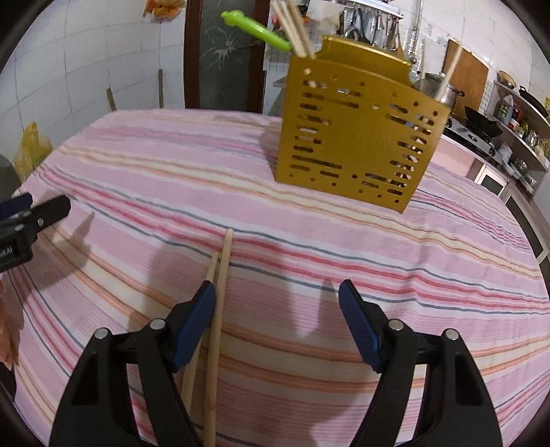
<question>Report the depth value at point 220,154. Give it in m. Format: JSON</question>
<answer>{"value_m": 0.240}</answer>
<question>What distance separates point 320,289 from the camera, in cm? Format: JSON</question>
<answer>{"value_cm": 13.5}</answer>
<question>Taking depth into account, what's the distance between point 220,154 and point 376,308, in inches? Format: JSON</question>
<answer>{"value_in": 9.0}</answer>
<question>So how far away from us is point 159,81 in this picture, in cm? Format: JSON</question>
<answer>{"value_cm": 122.2}</answer>
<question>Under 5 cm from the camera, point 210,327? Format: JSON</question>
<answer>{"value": false}</answer>
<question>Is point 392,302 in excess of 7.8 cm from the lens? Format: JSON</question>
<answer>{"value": true}</answer>
